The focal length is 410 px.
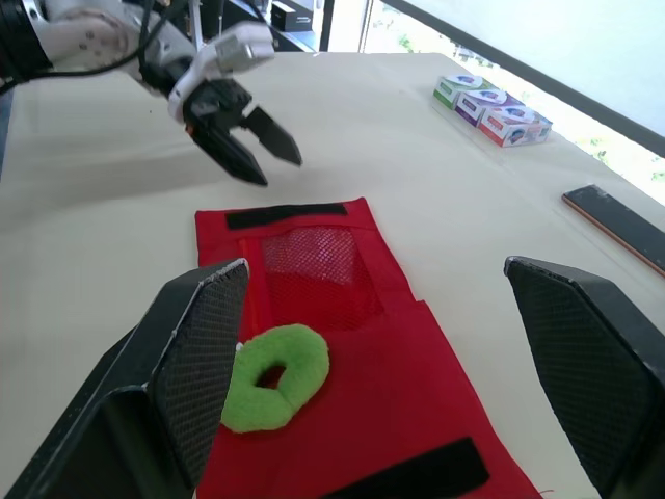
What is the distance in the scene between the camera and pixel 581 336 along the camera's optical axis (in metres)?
0.07

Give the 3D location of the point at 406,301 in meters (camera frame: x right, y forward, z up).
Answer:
(0.061, 0.346, -0.047)

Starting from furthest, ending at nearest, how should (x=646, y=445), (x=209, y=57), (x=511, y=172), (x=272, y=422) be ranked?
(x=511, y=172), (x=209, y=57), (x=272, y=422), (x=646, y=445)

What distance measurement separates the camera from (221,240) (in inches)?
15.08

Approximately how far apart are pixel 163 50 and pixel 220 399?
370 millimetres

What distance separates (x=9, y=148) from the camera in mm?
446

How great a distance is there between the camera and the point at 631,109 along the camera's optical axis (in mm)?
696

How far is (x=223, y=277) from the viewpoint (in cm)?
8.6

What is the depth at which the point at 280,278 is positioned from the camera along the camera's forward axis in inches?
13.99

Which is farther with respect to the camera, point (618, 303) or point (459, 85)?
point (459, 85)

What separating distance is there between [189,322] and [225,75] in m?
0.34

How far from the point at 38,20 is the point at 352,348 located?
359 mm

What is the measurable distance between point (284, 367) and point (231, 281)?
19.2 cm

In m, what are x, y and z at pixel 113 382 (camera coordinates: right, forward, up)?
(-0.031, 0.057, -0.019)

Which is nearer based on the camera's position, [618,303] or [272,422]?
[618,303]

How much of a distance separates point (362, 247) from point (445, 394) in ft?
0.51

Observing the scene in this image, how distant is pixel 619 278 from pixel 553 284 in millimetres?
433

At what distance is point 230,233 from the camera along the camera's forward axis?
15.39 inches

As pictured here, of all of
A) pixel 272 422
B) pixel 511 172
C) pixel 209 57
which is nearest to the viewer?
pixel 272 422

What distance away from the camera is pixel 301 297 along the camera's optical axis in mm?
342

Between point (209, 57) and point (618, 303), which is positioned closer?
point (618, 303)

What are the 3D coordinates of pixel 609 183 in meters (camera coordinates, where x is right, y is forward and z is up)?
(0.385, 0.564, 0.089)

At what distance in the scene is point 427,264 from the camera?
39.4cm
